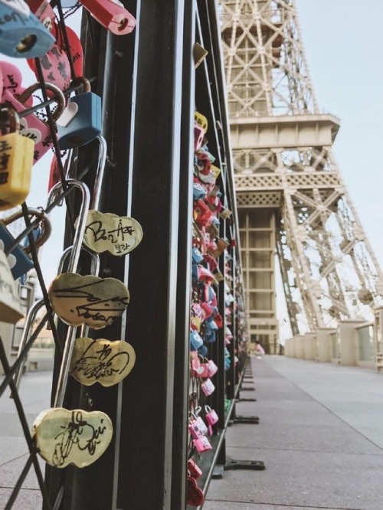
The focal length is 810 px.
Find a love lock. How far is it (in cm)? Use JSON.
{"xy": [80, 119], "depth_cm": 55.3}
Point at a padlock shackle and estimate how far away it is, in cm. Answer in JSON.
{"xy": [80, 217], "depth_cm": 55.1}
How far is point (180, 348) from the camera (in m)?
0.752
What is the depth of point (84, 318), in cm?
52.7
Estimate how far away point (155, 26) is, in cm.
75.7
